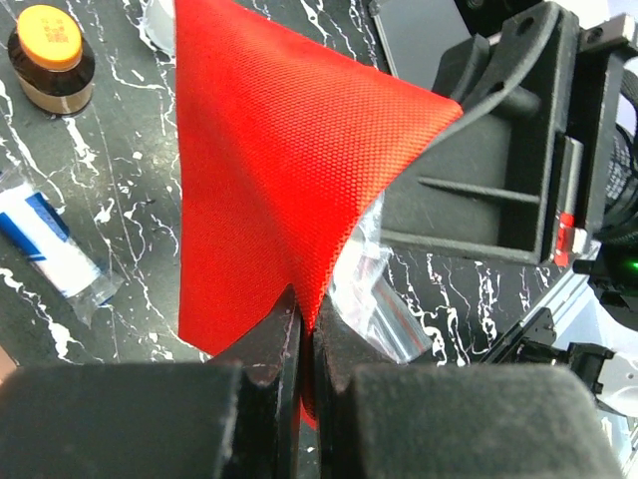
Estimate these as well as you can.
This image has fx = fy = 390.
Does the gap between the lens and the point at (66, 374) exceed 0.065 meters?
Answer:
No.
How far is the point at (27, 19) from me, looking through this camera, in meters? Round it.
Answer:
Measured from the camera, the point at (27, 19) is 0.20 meters away.
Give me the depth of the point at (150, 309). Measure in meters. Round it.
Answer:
The point at (150, 309) has a depth from the camera of 0.33 meters.
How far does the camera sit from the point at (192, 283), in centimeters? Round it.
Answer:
The range from the camera to the point at (192, 283) is 17 centimeters.
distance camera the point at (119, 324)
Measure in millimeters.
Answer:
Relative to the camera, the point at (119, 324) sits at a depth of 320 millimeters.
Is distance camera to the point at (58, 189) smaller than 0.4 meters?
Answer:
Yes.
